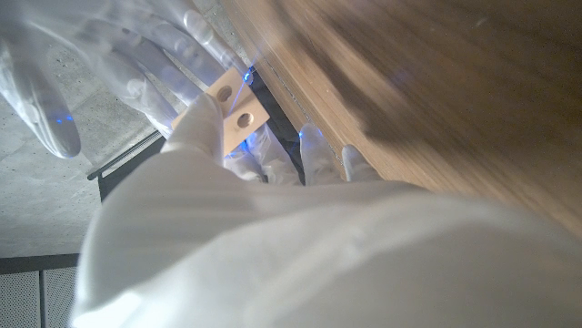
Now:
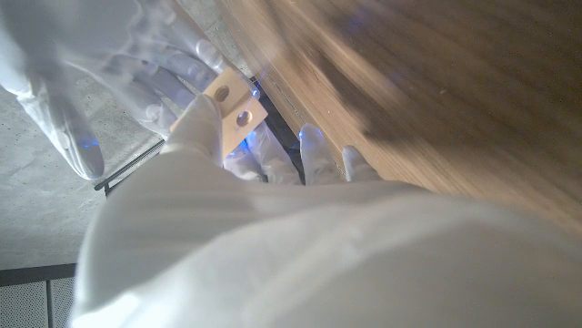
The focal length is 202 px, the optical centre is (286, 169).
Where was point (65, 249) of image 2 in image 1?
[58, 239]
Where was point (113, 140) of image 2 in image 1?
[106, 128]
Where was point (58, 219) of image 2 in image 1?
[50, 208]
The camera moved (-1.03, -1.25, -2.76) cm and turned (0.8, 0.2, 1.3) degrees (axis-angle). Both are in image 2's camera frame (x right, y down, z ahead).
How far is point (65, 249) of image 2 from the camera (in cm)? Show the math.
Match in image 1: (58, 239)
Lens distortion: small, but non-square pixels can throw off triangulation
Depth ≈ 110.2 cm
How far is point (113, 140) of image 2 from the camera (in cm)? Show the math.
Match in image 1: (106, 128)
Lens distortion: small
Without the rotation = (106, 128) rotated by (-0.8, -0.2, -1.3) degrees = (104, 135)
Parallax in x = 104 − 113 = -9 px, too small to triangulate
Depth ≈ 81.4 cm
